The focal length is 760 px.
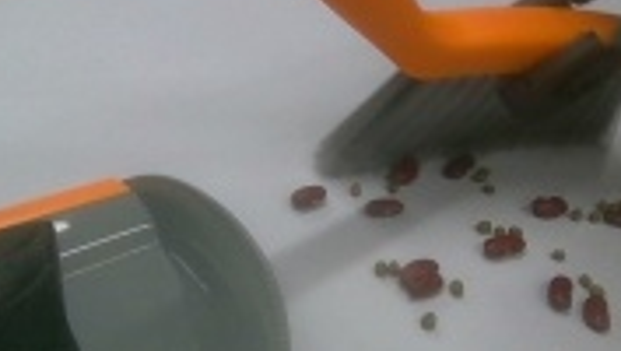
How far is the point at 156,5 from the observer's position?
16.26 inches

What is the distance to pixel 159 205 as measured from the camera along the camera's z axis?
0.25 m

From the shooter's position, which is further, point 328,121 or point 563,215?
point 328,121

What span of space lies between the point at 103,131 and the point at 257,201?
73 millimetres

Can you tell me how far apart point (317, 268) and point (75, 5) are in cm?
22.5

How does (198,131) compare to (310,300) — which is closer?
(310,300)

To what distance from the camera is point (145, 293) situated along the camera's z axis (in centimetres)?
22.9

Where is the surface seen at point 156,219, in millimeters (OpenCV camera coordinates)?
(-50, 14, 248)

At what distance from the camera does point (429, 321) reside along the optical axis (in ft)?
0.78

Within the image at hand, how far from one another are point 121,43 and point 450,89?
0.17 meters

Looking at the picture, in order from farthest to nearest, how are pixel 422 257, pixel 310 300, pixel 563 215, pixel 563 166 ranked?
pixel 563 166
pixel 563 215
pixel 422 257
pixel 310 300

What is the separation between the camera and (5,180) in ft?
0.89

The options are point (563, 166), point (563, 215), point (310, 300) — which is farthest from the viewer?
point (563, 166)

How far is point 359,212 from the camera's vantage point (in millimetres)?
282

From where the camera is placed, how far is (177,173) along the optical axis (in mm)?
287

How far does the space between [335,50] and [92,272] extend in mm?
205

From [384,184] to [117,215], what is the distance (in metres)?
0.10

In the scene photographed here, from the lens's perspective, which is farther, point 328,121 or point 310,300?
point 328,121

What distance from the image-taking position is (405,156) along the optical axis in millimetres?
317

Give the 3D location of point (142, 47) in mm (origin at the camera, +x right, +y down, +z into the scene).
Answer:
(-80, -61, 370)

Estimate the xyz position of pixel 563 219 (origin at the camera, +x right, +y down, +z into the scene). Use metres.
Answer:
(0.099, 0.017, 0.296)

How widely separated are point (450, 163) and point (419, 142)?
1.6 centimetres

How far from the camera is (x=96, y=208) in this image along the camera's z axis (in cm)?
25.3
